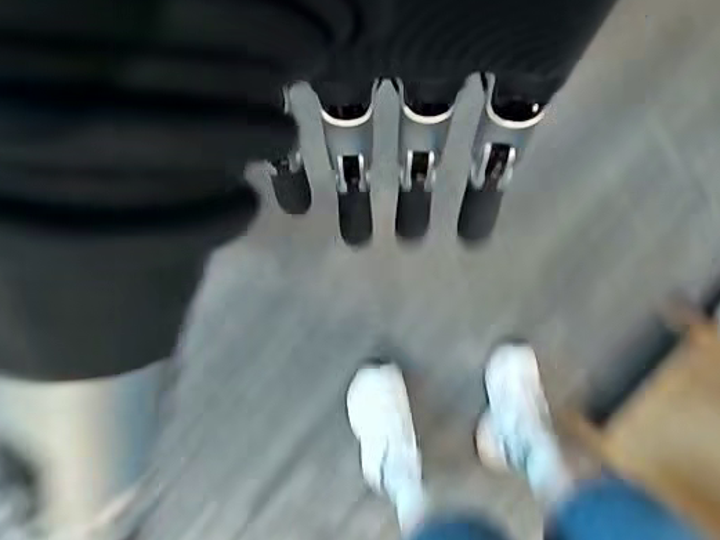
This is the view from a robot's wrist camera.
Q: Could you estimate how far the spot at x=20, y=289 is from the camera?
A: 9.0 centimetres
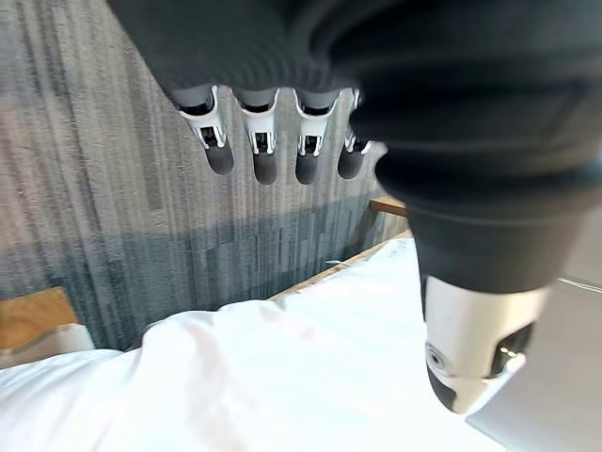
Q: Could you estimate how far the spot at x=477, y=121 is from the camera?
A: 5.0 centimetres
